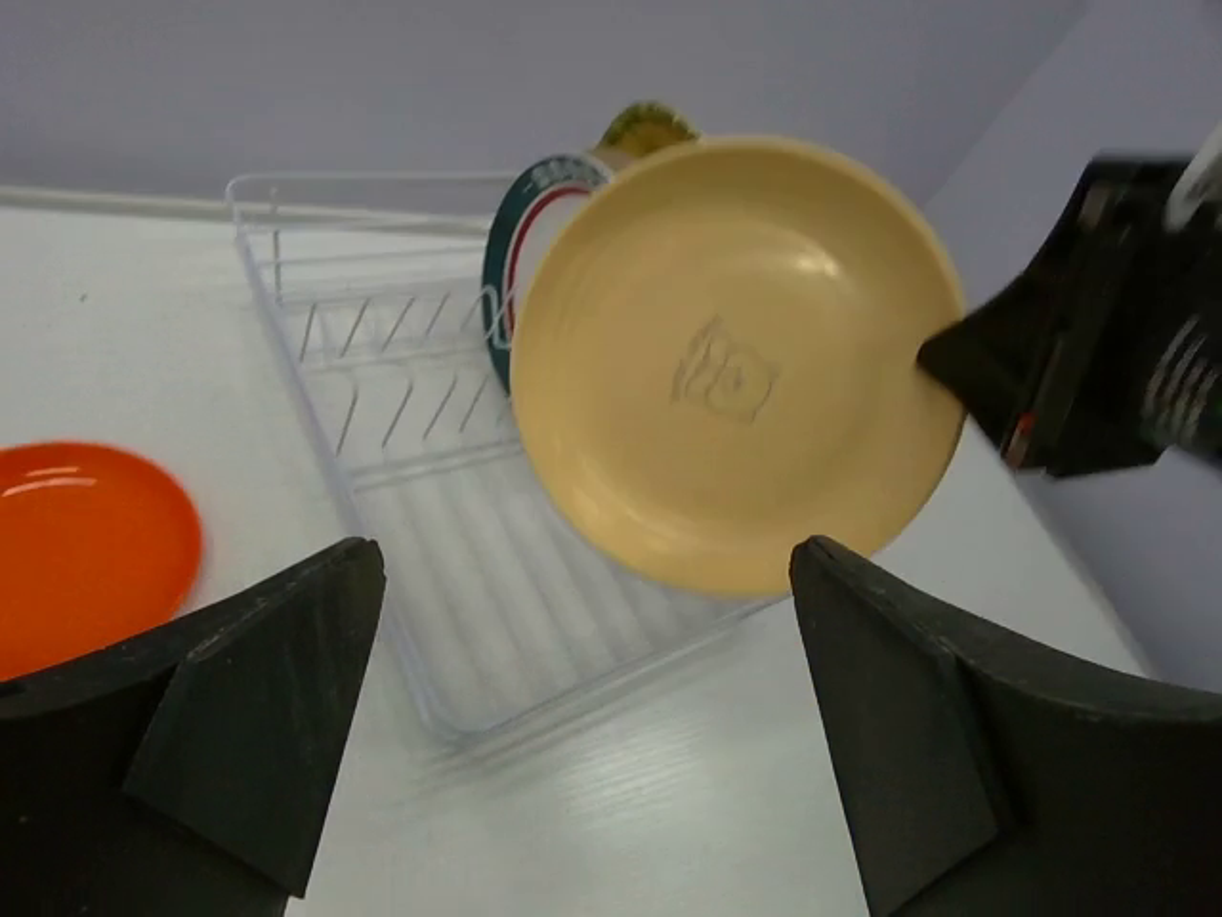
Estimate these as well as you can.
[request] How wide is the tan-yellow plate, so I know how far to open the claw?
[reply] ~0.178 m.
